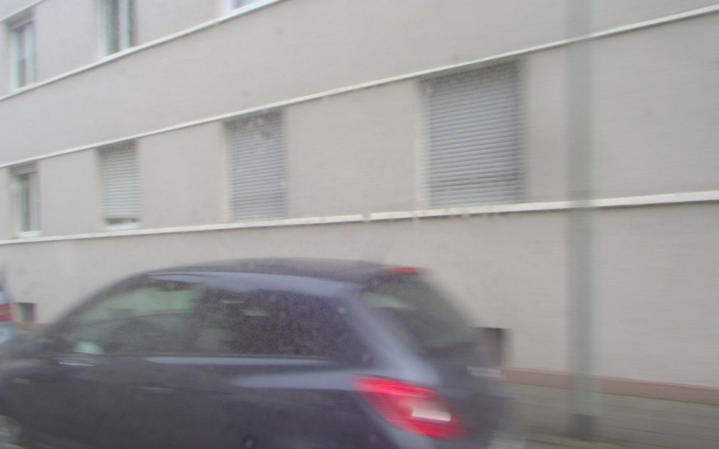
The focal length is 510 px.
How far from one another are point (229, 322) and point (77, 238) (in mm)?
7950

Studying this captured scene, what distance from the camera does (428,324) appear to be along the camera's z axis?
9.74 ft

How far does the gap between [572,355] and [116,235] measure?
738 centimetres

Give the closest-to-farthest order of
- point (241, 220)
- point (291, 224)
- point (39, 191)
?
point (291, 224) < point (241, 220) < point (39, 191)

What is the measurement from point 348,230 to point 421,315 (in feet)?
11.0

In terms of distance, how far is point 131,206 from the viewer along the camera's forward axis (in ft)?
28.9

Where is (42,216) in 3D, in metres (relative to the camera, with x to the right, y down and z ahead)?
(-6.36, -0.16, 9.85)

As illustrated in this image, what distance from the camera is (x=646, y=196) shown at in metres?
5.03

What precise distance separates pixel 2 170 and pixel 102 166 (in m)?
3.36

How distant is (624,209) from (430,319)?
2.97 m

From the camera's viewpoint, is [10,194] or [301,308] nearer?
[301,308]

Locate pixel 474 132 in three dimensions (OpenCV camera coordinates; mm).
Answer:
(1299, -1001, 5994)

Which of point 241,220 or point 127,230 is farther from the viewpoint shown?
point 127,230

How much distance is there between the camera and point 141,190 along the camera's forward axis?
8.45 meters

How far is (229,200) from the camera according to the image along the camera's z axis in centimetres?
772

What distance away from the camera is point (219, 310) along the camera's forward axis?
103 inches

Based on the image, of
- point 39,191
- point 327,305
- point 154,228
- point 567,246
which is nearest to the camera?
point 327,305

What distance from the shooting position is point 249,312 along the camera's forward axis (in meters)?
2.54

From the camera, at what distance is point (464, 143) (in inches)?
237

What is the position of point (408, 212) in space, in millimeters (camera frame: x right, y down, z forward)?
(576, -128, 6142)

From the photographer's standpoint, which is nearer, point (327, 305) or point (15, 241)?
point (327, 305)

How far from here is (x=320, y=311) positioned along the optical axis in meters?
2.27

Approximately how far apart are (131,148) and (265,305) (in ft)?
24.9
